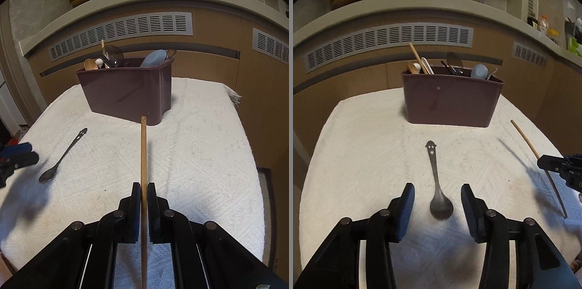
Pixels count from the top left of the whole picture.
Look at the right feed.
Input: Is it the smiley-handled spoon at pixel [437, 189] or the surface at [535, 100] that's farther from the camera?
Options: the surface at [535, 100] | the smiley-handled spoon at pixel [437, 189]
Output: the surface at [535, 100]
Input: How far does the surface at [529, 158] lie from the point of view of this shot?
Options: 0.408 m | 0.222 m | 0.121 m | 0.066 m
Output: 0.222 m
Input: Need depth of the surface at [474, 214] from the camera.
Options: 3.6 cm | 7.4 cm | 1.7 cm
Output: 7.4 cm
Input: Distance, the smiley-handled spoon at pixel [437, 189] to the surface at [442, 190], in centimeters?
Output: 0.6 cm
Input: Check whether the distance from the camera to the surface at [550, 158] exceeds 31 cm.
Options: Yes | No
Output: No
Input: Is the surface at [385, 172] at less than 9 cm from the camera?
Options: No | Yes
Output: No
